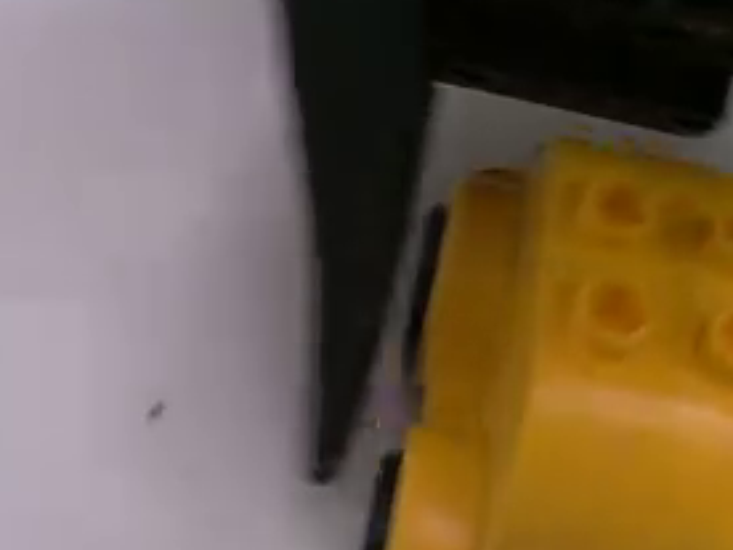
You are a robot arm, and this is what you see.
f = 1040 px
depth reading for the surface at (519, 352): 5 in.
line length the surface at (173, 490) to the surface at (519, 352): 3 in.
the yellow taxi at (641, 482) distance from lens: 5 in.
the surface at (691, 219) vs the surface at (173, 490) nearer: The surface at (691, 219).
